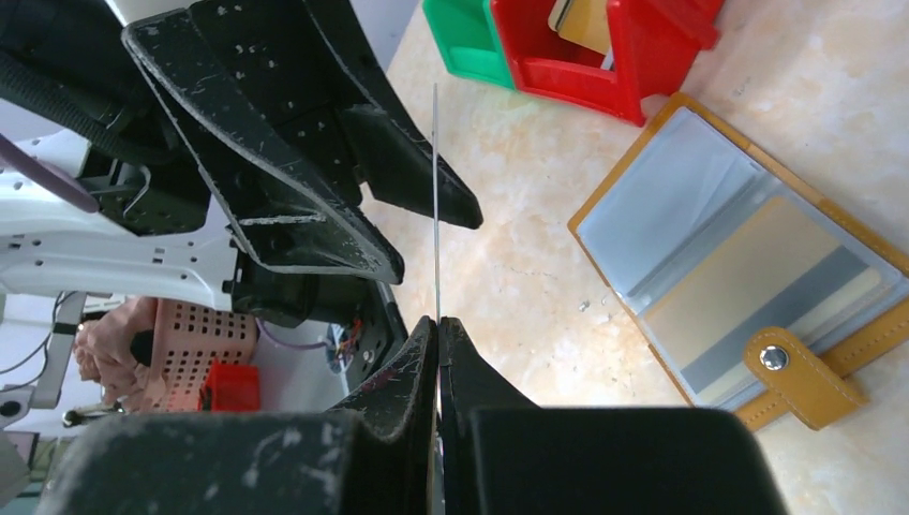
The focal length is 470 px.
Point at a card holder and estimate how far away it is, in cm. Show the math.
Location: (730, 256)
Endpoints: (610, 174), (850, 371)
Apparent size = sqrt((850 - 610)^2 + (371 - 174)^2) = 310 px
True size ≈ 15.5 cm
Depth = focal length * true size / apparent size = 470 * 15.5 / 310 = 23.5 cm
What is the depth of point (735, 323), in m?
0.207
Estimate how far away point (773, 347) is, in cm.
18.0
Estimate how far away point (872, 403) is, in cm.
17.1
